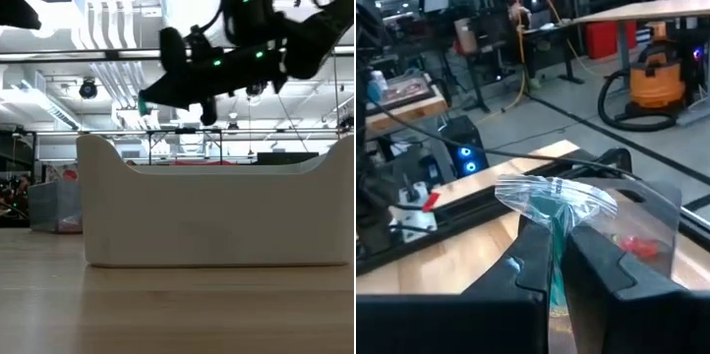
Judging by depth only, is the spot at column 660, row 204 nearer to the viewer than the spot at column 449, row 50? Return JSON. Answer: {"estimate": true}
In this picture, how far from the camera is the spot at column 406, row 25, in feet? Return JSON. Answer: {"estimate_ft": 12.3}
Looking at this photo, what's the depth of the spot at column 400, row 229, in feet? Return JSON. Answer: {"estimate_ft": 1.6}
